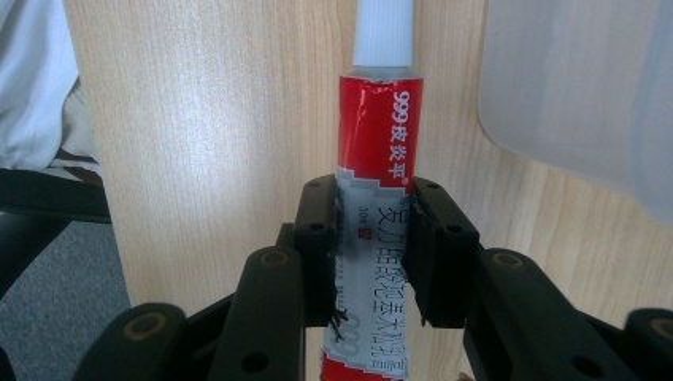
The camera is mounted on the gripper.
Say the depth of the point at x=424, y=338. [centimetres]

~21.3 centimetres

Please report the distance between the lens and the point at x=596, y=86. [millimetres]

~172 millimetres

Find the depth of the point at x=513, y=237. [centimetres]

~19.6 centimetres

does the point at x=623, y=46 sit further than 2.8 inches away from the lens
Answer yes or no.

yes

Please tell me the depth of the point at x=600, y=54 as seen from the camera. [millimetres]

~167 millimetres

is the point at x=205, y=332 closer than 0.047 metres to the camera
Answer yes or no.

no

